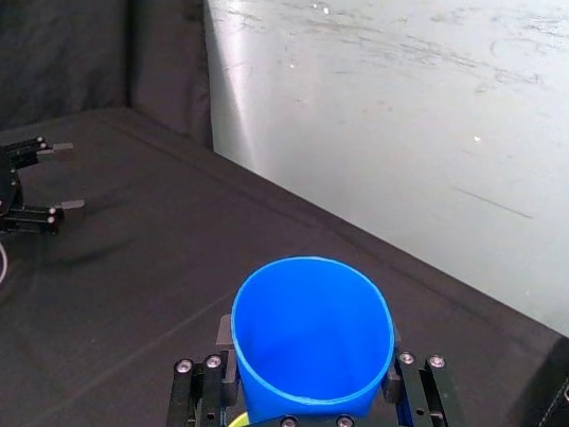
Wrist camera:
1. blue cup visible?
Yes
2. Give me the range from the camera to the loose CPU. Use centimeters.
Not in frame
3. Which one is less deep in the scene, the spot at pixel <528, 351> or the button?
Not in the image
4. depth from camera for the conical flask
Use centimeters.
Can't see any conical flask
